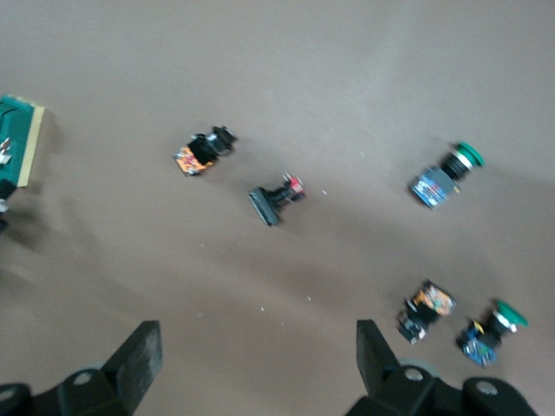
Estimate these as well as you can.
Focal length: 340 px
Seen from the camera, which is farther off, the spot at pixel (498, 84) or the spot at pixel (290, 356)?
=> spot at pixel (290, 356)
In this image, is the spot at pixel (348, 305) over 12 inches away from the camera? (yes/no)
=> yes
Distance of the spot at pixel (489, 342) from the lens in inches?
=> 15.9
